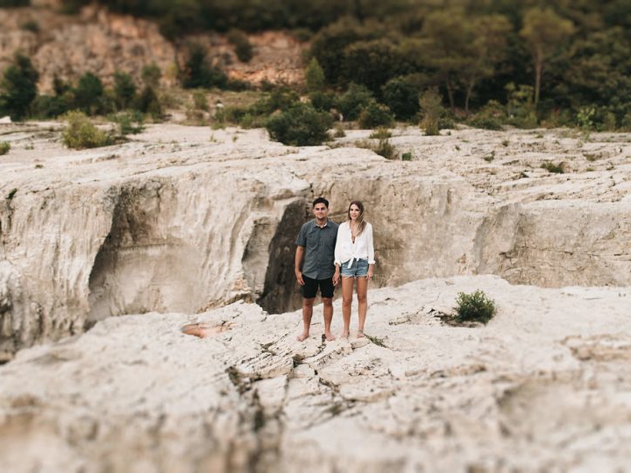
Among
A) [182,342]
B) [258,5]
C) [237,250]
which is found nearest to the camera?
[182,342]

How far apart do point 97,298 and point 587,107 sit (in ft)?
68.0

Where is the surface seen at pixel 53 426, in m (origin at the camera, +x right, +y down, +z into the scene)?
(-1.72, 1.25, 3.41)

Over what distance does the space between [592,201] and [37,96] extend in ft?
67.1

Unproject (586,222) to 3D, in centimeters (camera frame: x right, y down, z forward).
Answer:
(387, -19, 724)

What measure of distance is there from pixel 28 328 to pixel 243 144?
4921mm

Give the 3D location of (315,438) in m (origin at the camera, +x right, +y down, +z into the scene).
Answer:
(0.00, 1.36, 3.45)

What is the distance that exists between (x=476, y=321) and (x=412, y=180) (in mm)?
2761

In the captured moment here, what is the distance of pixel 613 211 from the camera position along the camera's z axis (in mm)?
7198

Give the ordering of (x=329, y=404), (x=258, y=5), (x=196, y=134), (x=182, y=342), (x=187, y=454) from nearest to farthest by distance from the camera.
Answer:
(x=187, y=454), (x=329, y=404), (x=182, y=342), (x=196, y=134), (x=258, y=5)

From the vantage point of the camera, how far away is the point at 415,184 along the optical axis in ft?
25.0

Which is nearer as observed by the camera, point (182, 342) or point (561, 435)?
point (561, 435)

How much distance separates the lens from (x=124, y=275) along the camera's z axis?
6.99m

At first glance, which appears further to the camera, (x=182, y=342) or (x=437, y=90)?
(x=437, y=90)

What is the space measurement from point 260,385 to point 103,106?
17.5 metres

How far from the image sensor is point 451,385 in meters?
4.02

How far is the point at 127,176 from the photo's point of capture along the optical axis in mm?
7365

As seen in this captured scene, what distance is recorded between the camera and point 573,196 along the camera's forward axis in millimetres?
7747

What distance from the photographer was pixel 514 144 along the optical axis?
1039cm

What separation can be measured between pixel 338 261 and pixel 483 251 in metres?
3.16

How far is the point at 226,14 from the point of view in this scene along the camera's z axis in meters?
35.4

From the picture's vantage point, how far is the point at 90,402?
141 inches

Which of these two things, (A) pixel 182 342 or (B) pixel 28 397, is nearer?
(B) pixel 28 397
